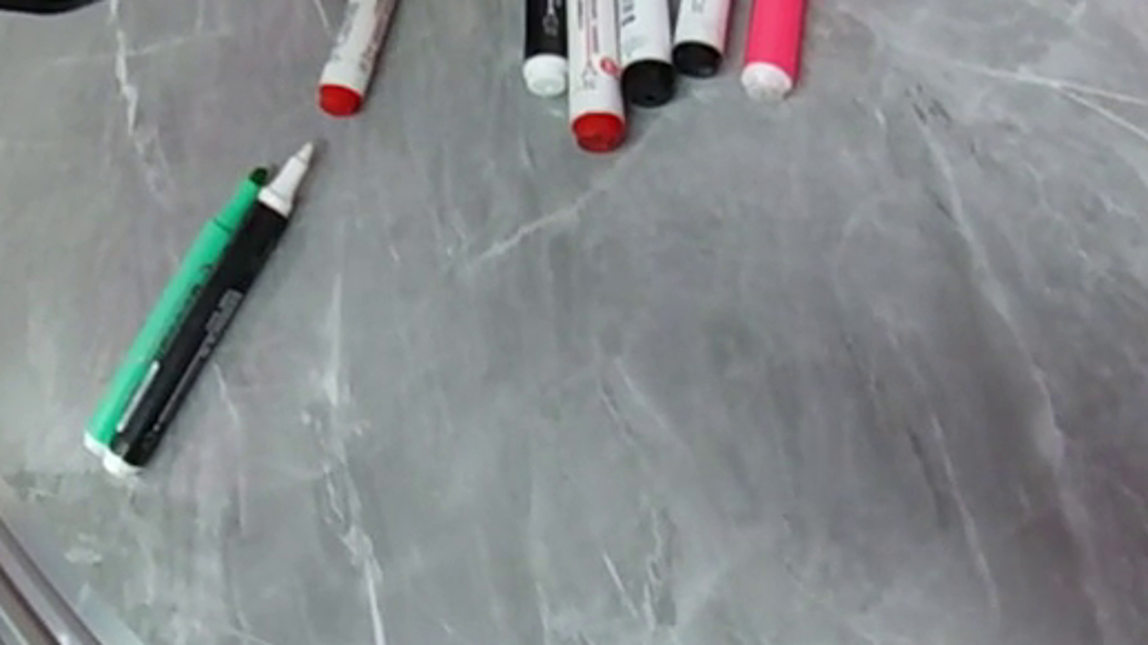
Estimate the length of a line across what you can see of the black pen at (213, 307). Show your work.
Actual size ≈ 13.2 cm
Endpoints: (124, 460), (309, 145)
Apparent size = √((309 − 124)² + (460 − 145)²) = 365 px
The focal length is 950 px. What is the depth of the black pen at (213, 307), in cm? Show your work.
Depth = focal length × actual size ÷ apparent size = 950 × 13.2 ÷ 365 = 34.4 cm
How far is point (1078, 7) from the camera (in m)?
0.227
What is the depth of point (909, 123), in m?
0.244
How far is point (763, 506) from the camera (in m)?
0.233
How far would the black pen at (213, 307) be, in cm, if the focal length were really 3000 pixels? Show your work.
Depth = focal length × actual size ÷ apparent size = 3000 × 13.2 ÷ 365 = 108.5 cm
